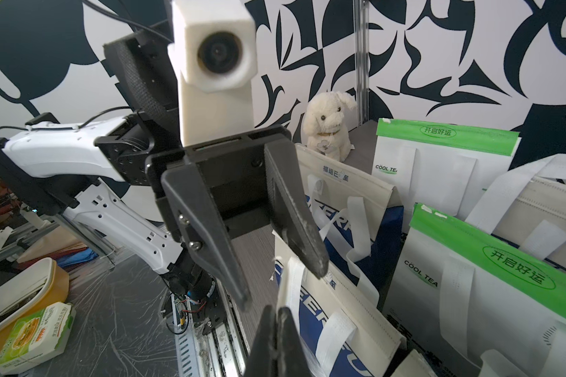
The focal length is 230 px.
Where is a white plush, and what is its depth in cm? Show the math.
Pixel: (323, 124)
Edges: (302, 120), (346, 127)
Size in the image = sqrt((346 - 302)**2 + (127 - 120)**2) = 45 px
True size ~ 13.2 cm
Distance from the camera = focal length * true size / size in the image = 230 * 13.2 / 45 = 67.5 cm
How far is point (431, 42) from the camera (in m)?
0.610
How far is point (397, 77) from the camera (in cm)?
74.9
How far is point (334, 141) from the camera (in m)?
0.706
